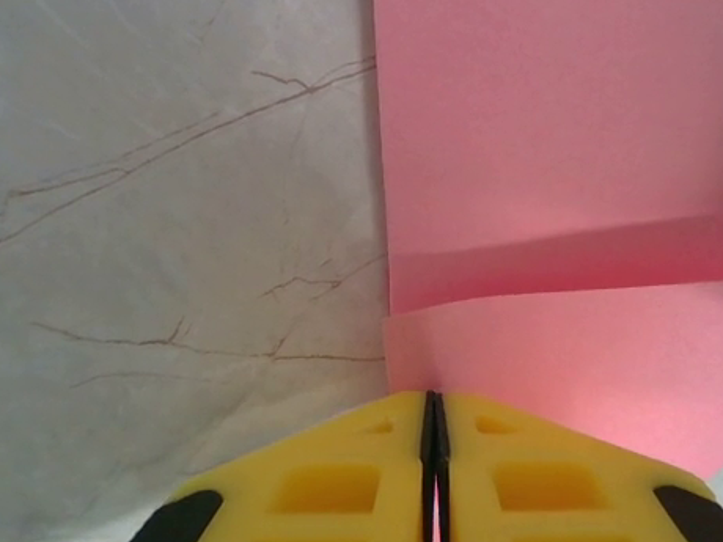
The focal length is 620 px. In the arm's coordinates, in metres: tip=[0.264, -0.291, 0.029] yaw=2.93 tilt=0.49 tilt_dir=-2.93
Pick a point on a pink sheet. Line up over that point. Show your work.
Pink sheet: at (660, 22)
Going straight down, the gripper lands at: (403, 385)
Error right in the image ≈ 0.040 m
Error up in the image ≈ 0.058 m
Image right, in the arm's axes = (cos(yaw), sin(yaw)) = (cos(2.93), sin(2.93)) = (-0.978, 0.210)
Image up, in the arm's axes = (-sin(yaw), cos(yaw)) = (-0.210, -0.978)
Move = error right × image right + error up × image up = 0.040 × (-0.978, 0.210) + 0.058 × (-0.210, -0.978) = (-0.051, -0.048) m
Goal = tip + move = (0.264, -0.291) + (-0.051, -0.048) = (0.213, -0.339) m
Length of the move = √((-0.051)² + (-0.048)²) = 0.070 m
Lined up before moving (within 0.02 m)? 0.070 ≥ 0.02, so no
